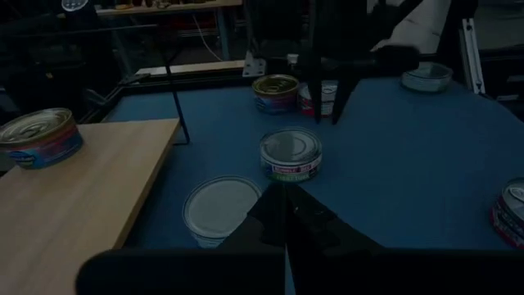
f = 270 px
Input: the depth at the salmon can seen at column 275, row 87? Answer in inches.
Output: 19.7 in.
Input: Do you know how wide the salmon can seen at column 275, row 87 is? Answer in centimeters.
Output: 7.3 cm.
